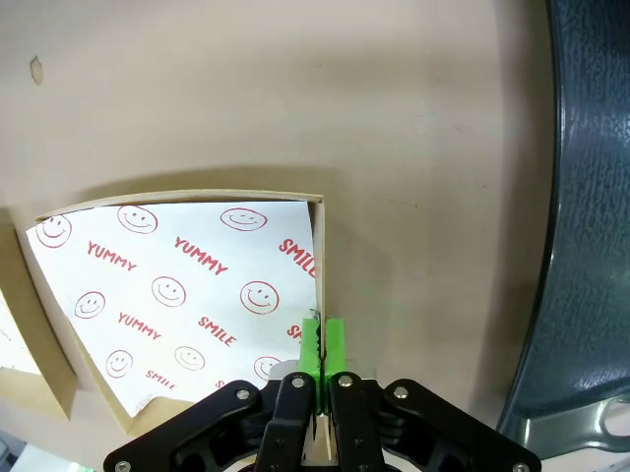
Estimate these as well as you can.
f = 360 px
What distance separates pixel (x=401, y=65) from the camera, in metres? 0.12 metres from the camera.
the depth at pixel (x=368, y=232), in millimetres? About 146 millimetres from the camera.
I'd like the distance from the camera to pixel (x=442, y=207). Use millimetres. Looks like 139 millimetres.
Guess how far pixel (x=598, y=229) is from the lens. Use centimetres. Maybe 13 centimetres.
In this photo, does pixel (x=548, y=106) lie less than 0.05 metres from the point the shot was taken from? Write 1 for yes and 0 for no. 0
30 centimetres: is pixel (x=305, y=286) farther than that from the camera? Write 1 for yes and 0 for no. 0
